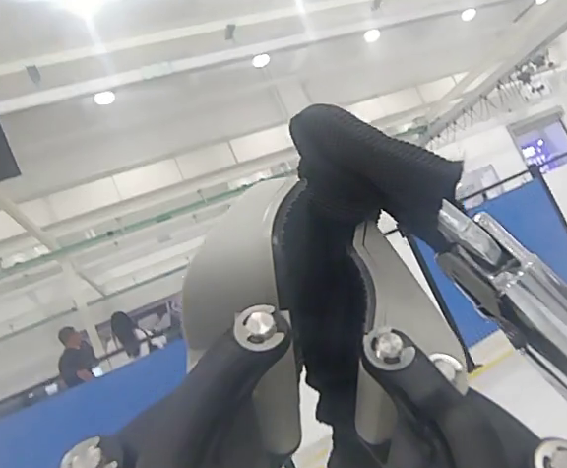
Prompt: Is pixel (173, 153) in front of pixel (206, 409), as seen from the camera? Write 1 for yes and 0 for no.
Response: 0

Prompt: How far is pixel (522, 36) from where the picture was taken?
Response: 6.22 meters

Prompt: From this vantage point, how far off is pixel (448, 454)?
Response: 0.07 meters

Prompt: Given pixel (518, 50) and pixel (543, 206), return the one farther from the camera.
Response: pixel (518, 50)

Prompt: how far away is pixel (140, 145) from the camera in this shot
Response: 5.46 meters

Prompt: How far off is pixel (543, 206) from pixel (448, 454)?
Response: 4.23 meters

